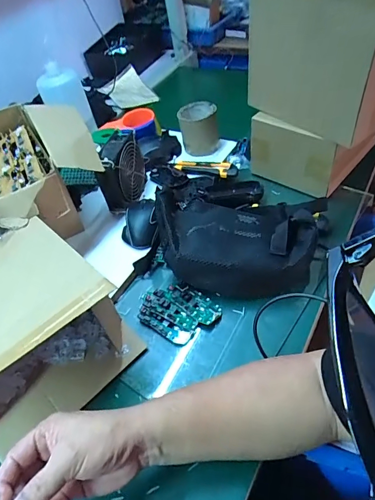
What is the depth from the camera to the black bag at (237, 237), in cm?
58.6
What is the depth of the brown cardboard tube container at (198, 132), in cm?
81.5
